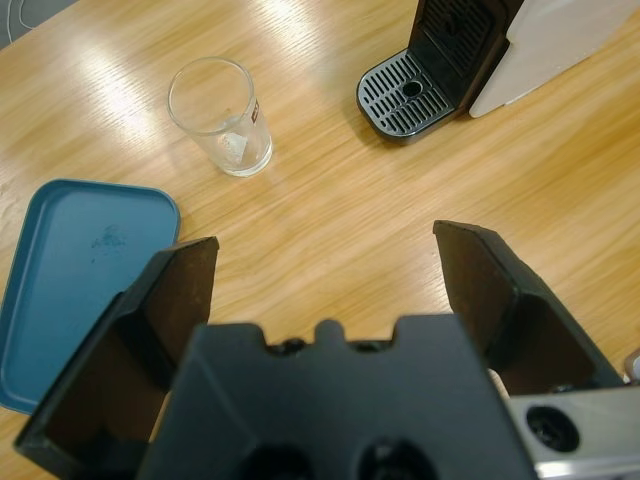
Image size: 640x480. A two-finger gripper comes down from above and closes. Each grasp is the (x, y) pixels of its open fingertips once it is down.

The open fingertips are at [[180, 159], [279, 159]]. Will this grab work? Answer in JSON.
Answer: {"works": false, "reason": "slips"}

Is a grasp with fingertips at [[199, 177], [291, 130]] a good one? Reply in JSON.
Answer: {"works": false, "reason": "slips"}

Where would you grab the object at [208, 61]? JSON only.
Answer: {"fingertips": [[176, 137], [263, 87]]}

